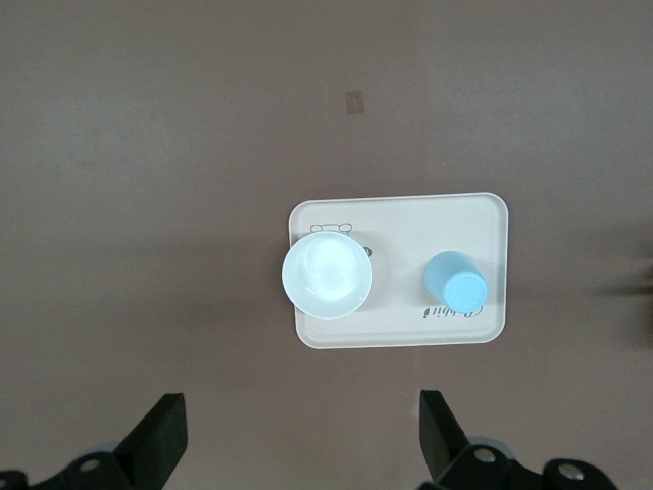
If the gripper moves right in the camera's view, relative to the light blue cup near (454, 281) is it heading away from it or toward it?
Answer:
toward it
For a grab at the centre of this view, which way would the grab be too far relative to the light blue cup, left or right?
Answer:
left
